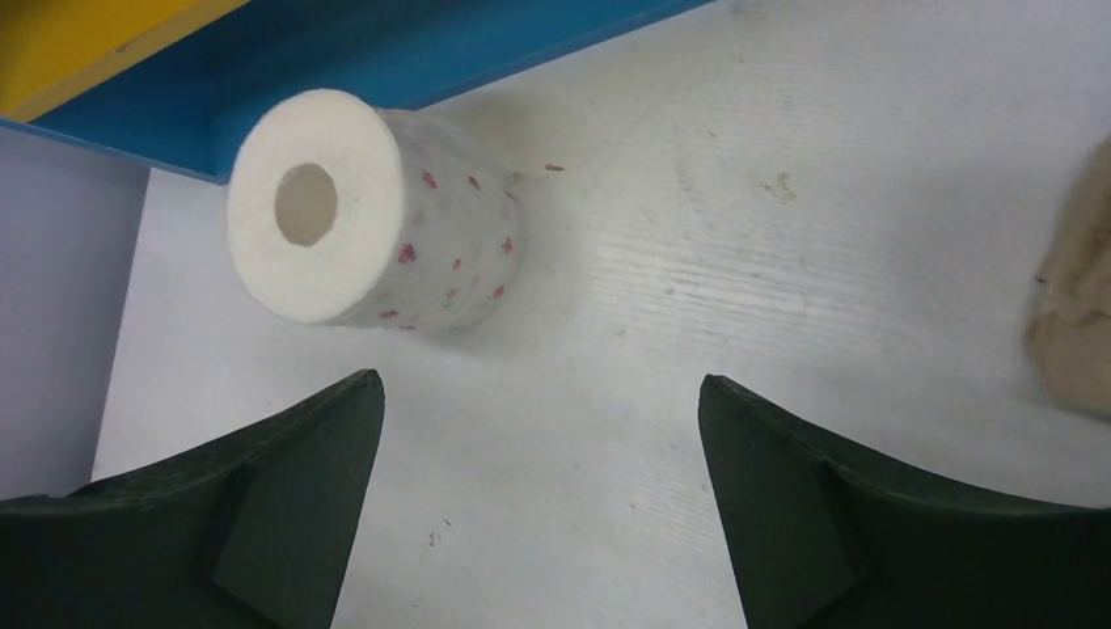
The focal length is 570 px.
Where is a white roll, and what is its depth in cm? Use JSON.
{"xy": [376, 215], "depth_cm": 24.0}
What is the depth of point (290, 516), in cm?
9.5
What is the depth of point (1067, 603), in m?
0.048
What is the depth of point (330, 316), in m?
0.248
